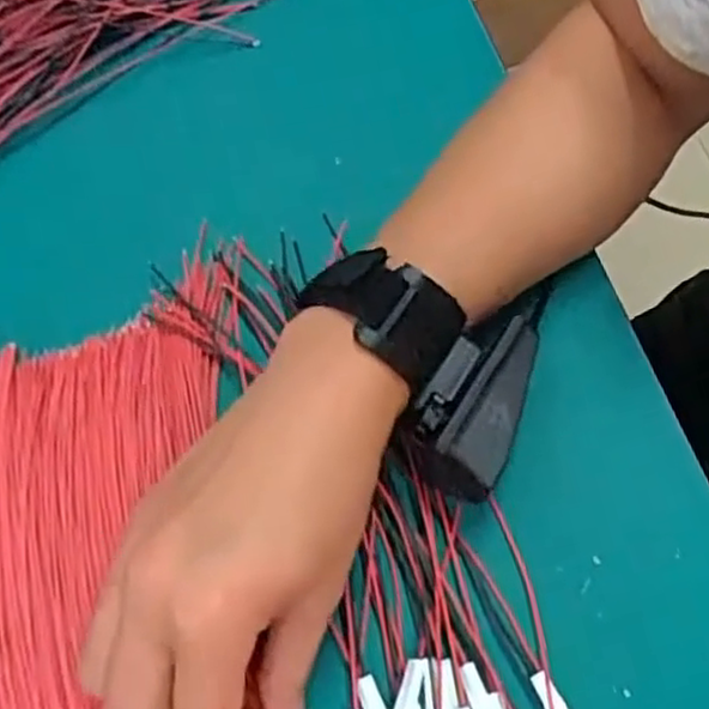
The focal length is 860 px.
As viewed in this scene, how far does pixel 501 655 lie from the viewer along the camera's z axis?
321 mm

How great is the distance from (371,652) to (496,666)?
4.7cm

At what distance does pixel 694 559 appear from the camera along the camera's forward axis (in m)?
0.356

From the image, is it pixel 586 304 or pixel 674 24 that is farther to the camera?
pixel 586 304

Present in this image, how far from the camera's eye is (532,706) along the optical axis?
1.026ft

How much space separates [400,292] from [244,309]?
0.111 m

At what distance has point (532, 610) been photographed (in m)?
0.327

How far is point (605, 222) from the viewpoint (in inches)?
14.15

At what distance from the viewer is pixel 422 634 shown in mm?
329

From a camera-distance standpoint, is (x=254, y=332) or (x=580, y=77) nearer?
(x=580, y=77)

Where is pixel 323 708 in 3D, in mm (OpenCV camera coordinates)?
(-9, 125, 324)

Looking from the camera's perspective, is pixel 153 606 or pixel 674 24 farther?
pixel 674 24

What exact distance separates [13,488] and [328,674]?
0.499 feet

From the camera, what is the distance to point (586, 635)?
1.067 feet

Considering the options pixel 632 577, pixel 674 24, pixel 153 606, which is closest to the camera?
pixel 153 606

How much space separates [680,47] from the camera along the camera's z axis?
0.314 metres

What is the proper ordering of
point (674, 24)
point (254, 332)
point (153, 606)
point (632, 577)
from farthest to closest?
point (254, 332)
point (632, 577)
point (674, 24)
point (153, 606)

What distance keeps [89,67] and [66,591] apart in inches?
10.48

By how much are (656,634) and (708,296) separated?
272 millimetres

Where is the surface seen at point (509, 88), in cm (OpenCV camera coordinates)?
(6.7, -11.4, 35.2)

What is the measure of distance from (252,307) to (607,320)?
0.530 feet

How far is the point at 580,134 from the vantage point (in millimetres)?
335

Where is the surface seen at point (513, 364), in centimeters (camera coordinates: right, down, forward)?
(6.3, 0.3, 33.3)
